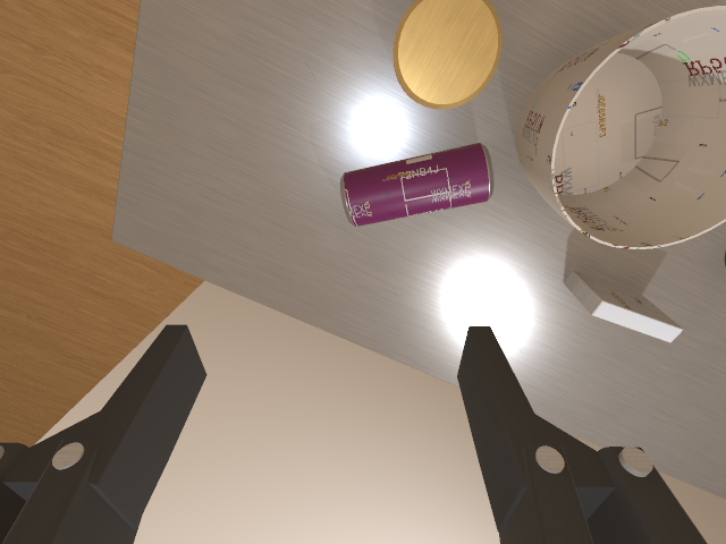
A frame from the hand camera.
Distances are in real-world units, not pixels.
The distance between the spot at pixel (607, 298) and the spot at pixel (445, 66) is 26 cm.
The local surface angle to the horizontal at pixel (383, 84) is 0 deg.
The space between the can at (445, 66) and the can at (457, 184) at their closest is 3 cm.
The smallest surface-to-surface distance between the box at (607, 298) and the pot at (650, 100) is 7 cm.
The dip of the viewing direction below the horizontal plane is 63 deg.
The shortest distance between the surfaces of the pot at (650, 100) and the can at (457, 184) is 3 cm.
